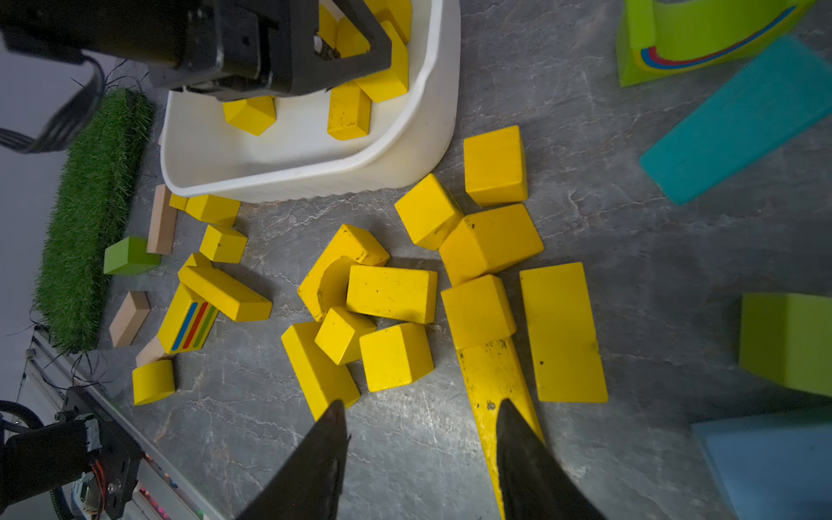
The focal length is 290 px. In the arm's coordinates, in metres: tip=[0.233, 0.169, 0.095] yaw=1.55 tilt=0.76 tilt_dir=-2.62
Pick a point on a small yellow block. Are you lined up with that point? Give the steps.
Small yellow block: at (397, 358)
Where the gripper would land if lowered vertically: (476, 375)
Gap right in the picture ~ -0.040 m
Gap up in the picture ~ 0.007 m
Picture right, in the arm's axes = (cos(yaw), sin(yaw)) = (cos(1.55), sin(1.55)) = (0.021, 1.000)
Picture up, in the arm's axes = (-sin(yaw), cos(yaw)) = (-1.000, 0.021)
Move = gap right * picture right + gap up * picture up = -0.040 * (0.021, 1.000) + 0.007 * (-1.000, 0.021) = (-0.008, -0.040) m
Goal = tip + move = (0.233, 0.169) + (-0.008, -0.040) = (0.225, 0.129) m
Distance to move = sqrt((-0.008)**2 + (-0.040)**2) = 0.041 m
Lined up (within 0.02 m)? 0.041 >= 0.02, so no
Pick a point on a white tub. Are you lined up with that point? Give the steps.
White tub: at (270, 159)
Where the gripper would land if lowered vertically: (476, 375)
Gap right in the picture ~ -0.195 m
Gap up in the picture ~ 0.159 m
Picture right, in the arm's axes = (cos(yaw), sin(yaw)) = (cos(1.55), sin(1.55)) = (0.021, 1.000)
Picture up, in the arm's axes = (-sin(yaw), cos(yaw)) = (-1.000, 0.021)
Move = gap right * picture right + gap up * picture up = -0.195 * (0.021, 1.000) + 0.159 * (-1.000, 0.021) = (-0.163, -0.192) m
Goal = tip + move = (0.233, 0.169) + (-0.163, -0.192) = (0.070, -0.023) m
Distance to move = sqrt((-0.163)**2 + (-0.192)**2) = 0.252 m
Lined up (within 0.02 m)? 0.252 >= 0.02, so no
